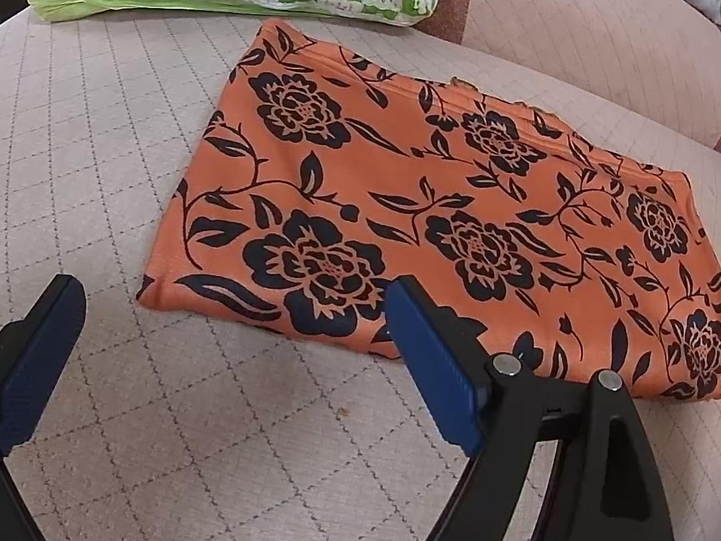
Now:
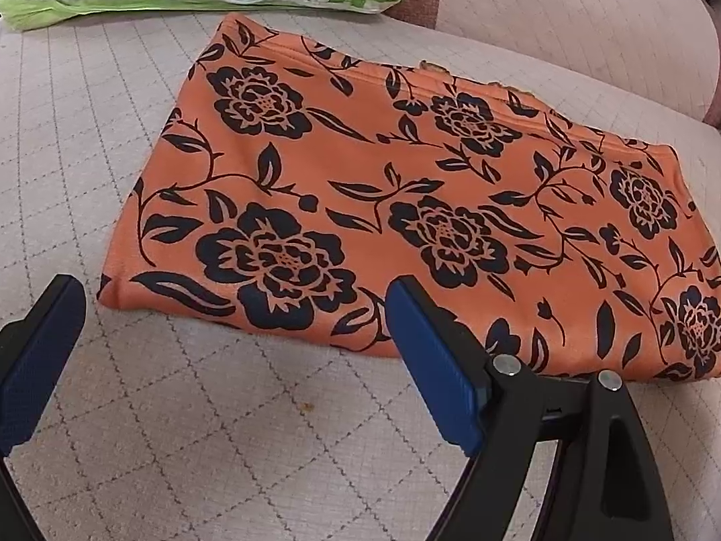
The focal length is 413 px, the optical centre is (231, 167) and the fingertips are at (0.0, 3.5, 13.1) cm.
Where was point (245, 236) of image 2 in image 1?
[290, 243]
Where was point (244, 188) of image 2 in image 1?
[288, 195]
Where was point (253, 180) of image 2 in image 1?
[296, 188]
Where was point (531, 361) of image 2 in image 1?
[551, 373]
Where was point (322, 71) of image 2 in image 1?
[359, 82]
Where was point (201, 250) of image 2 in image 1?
[248, 255]
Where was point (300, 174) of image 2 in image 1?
[341, 184]
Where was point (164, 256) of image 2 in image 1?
[210, 259]
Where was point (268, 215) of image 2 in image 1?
[311, 222]
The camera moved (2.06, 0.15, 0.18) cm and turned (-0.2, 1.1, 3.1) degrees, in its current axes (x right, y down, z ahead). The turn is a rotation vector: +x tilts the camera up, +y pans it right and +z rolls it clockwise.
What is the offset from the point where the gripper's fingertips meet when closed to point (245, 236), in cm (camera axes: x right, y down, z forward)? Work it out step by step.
Same point in image 1: (290, 243)
Lens distortion: small
Corrected for the turn = (290, 243) rotated by (0.2, -1.1, -3.1) degrees = (286, 238)
Disparity in x = 286 - 245 = 41 px
Pixels from centre = 286 - 231 = 55 px
Depth = (focal length * move right - pixels from centre * move ahead) / disparity = (413 * 2.06 - 55 * 0.18) / 41 = (850.78 - 9.9) / 41 = 840.88 / 41 = 20.5 cm
Right of the camera = (x - centre x) * depth / focal length = (245 - 231) * 20.5 / 413 = 0.7 cm
Down from the camera = (y - centre y) * depth / focal length = (236 - 167) * 20.5 / 413 = 3.4 cm
From the fingertips = (right, down, depth) - fingertips = (0.7, 3.4, 20.5) - (0.0, 3.5, 13.1) = (0.7, -0.1, 7.4) cm
Between the fingers? no
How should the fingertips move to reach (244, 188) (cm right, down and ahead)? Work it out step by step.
Same point in image 1: (288, 195)
Lens distortion: small
Corrected for the turn = (288, 195) rotated by (0.2, -1.1, -3.1) degrees = (281, 191)
Disparity in x = 281 - 244 = 37 px
Pixels from centre = 281 - 231 = 50 px
Depth = (focal length * move right - pixels from centre * move ahead) / disparity = (413 * 2.06 - 50 * 0.18) / 37 = (850.78 - 9) / 37 = 841.78 / 37 = 22.8 cm
Right of the camera = (x - centre x) * depth / focal length = (244 - 231) * 22.8 / 413 = 0.7 cm
Down from the camera = (y - centre y) * depth / focal length = (188 - 167) * 22.8 / 413 = 1.2 cm
From the fingertips = (right, down, depth) - fingertips = (0.7, 1.2, 22.8) - (0.0, 3.5, 13.1) = (0.7, -2.3, 9.7) cm
Between the fingers? no
